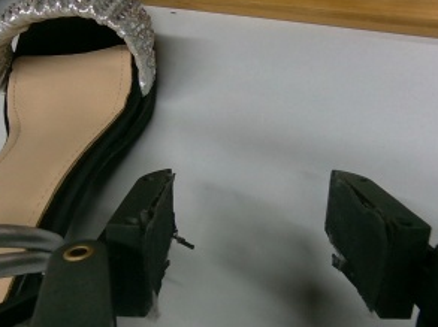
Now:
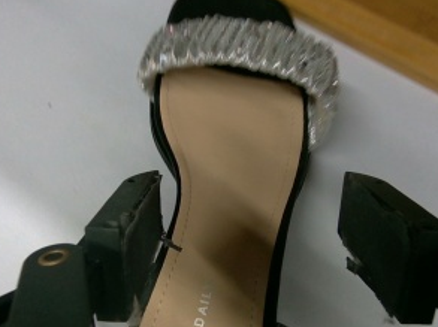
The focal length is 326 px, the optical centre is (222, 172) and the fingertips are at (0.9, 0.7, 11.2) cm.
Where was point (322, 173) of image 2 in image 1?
[166, 119]
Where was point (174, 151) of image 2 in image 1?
[10, 126]
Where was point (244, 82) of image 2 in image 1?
[84, 56]
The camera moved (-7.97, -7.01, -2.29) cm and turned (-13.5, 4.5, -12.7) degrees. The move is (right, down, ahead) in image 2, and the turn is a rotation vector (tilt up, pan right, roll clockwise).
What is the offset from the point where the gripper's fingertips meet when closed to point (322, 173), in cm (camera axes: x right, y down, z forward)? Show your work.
In image 1: (166, 119)
Lens distortion: small
Without the rotation = (166, 119) rotated by (13.5, -4.5, 12.7) degrees = (157, 19)
Parallax in x = 157 − 322 = -165 px
Pixels from centre = 157 − 222 = -65 px
Depth = (focal length × move right − pixels from centre × move ahead) ÷ parallax = (326 × (-7.97) − (-65) × (-2.29)) ÷ (-165) = (-2598.22 − 148.85) ÷ (-165) = -2747.07 ÷ (-165) = 16.6 cm
Right of the camera = (x − centre x) × depth ÷ focal length = (322 − 222) × 16.6 ÷ 326 = 5.1 cm
Down from the camera = (y − centre y) × depth ÷ focal length = (173 − 172) × 16.6 ÷ 326 = 0.1 cm
Offset = (right, down, depth) − fingertips = (5.1, 0.1, 16.6) − (0.9, 0.7, 11.2) = (4.2, -0.6, 5.4) cm
Between the fingers? no
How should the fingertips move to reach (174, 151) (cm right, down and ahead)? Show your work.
In image 1: (10, 126)
Lens distortion: small
Without the rotation = (10, 126) rotated by (13.5, -4.5, 12.7) degrees = (-22, -19)
Parallax in x = -22 − 174 = -196 px
Pixels from centre = -22 − 222 = -244 px
Depth = (focal length × move right − pixels from centre × move ahead) ÷ parallax = (326 × (-7.97) − (-244) × (-2.29)) ÷ (-196) = (-2598.22 − 558.76) ÷ (-196) = -3156.98 ÷ (-196) = 16.1 cm
Right of the camera = (x − centre x) × depth ÷ focal length = (174 − 222) × 16.1 ÷ 326 = -2.4 cm
Down from the camera = (y − centre y) × depth ÷ focal length = (151 − 172) × 16.1 ÷ 326 = -1.0 cm
Offset = (right, down, depth) − fingertips = (-2.4, -1.0, 16.1) − (0.9, 0.7, 11.2) = (-3.3, -1.7, 4.9) cm
Between the fingers? no
